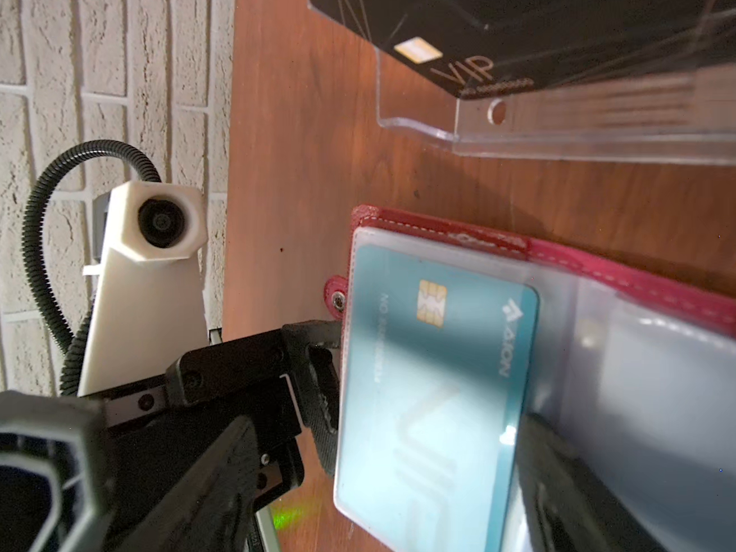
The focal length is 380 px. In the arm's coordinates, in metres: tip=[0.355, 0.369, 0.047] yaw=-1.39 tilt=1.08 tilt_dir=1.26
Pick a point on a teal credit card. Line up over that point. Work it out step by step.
Teal credit card: at (439, 321)
Spot straight below the gripper: (382, 438)
Error right in the picture ≈ 0.002 m
Error up in the picture ≈ 0.025 m
Picture right, in the arm's axes = (cos(yaw), sin(yaw)) = (cos(-1.39), sin(-1.39)) = (0.180, -0.984)
Picture up, in the arm's axes = (-sin(yaw), cos(yaw)) = (0.984, 0.180)
Move = error right × picture right + error up × picture up = 0.002 × (0.180, -0.984) + 0.025 × (0.984, 0.180) = (0.025, 0.003) m
Goal = tip + move = (0.355, 0.369) + (0.025, 0.003) = (0.380, 0.372) m
Length of the move = √(0.025² + 0.003²) = 0.025 m
Lined up to begin with (within 0.02 m)? 0.025 ≥ 0.02, so no
